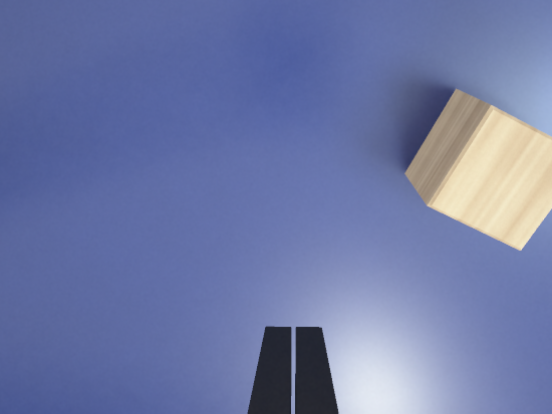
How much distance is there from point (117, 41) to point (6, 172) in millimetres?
93

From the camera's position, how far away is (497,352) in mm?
290

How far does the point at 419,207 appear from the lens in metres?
0.259

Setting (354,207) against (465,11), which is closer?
(465,11)

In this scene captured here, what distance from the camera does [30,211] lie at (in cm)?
26.7

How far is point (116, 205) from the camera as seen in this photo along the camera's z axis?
0.867ft

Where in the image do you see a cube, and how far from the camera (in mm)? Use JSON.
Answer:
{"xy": [492, 169], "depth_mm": 201}

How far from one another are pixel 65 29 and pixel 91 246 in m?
0.112

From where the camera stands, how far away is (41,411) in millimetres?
318

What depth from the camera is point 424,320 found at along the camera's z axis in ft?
0.932

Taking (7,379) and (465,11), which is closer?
(465,11)

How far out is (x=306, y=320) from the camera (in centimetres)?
28.7

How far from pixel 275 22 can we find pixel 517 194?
0.429ft

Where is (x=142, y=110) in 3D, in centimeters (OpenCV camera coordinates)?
(-6.6, -4.8, 24.5)

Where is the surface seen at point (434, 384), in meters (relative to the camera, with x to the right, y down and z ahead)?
(0.095, 0.107, 0.300)

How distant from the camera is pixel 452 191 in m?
0.205

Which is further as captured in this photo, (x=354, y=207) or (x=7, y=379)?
(x=7, y=379)

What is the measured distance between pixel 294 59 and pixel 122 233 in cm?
12.9
